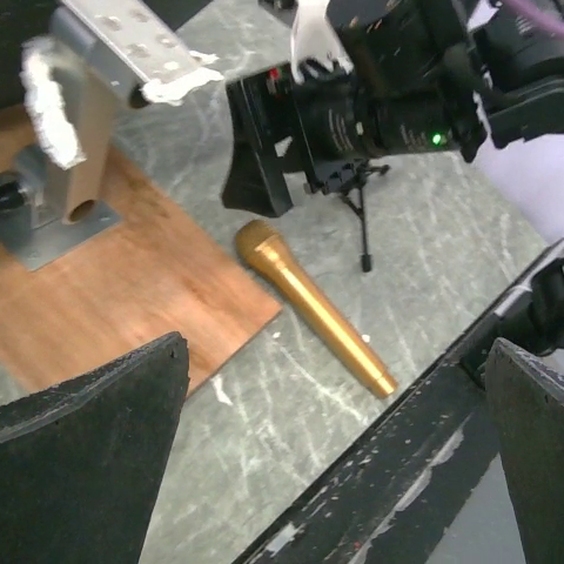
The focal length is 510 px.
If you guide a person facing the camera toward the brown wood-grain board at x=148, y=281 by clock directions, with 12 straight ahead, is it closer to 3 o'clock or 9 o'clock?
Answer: 3 o'clock
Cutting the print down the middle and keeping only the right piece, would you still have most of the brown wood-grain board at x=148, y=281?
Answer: no
